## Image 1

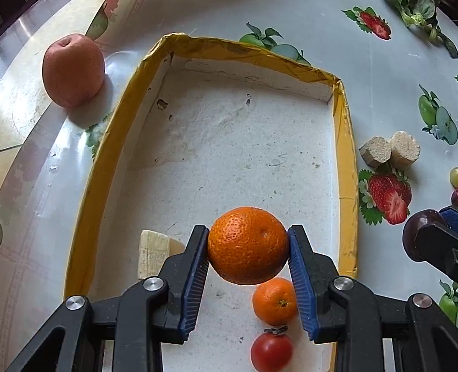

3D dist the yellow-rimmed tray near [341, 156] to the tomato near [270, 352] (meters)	0.169
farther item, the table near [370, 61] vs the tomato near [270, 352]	table
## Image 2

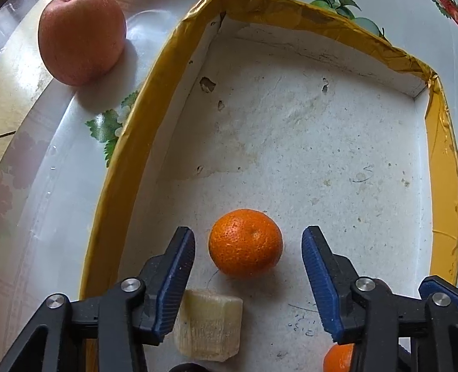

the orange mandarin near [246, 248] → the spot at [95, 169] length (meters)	0.109
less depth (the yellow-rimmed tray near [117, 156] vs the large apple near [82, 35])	yellow-rimmed tray
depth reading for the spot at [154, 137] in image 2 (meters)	0.138
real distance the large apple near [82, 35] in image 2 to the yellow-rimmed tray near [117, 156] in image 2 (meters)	0.097
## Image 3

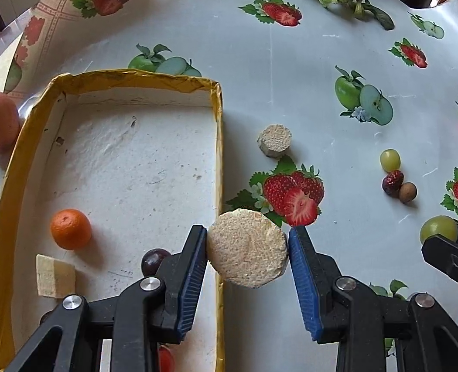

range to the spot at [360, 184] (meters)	0.259
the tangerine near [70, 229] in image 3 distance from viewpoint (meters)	0.185
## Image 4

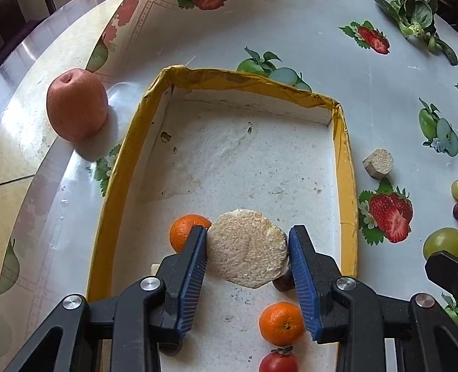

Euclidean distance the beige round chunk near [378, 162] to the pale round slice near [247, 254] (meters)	0.211
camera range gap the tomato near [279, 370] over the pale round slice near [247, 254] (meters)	0.042
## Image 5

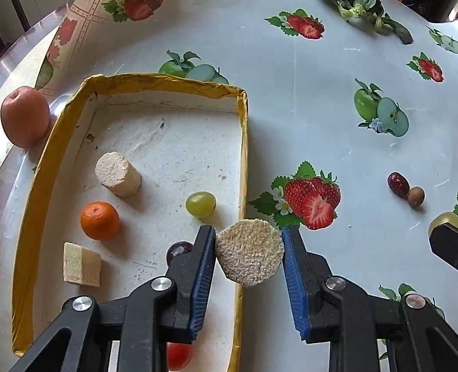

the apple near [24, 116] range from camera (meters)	0.235
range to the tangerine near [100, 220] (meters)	0.208
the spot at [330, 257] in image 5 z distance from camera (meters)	0.235
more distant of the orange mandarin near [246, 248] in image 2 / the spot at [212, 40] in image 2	spot at [212, 40] in image 2
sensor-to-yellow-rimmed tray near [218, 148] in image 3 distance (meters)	0.216
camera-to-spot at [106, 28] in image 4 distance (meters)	0.255
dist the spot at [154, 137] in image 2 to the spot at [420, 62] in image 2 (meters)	0.197
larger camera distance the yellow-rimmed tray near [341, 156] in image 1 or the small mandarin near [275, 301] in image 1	yellow-rimmed tray
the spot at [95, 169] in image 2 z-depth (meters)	0.159
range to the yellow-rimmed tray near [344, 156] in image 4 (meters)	0.231
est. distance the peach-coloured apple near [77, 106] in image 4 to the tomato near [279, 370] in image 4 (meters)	0.279
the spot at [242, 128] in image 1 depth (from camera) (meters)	0.246
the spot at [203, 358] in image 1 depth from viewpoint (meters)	0.170
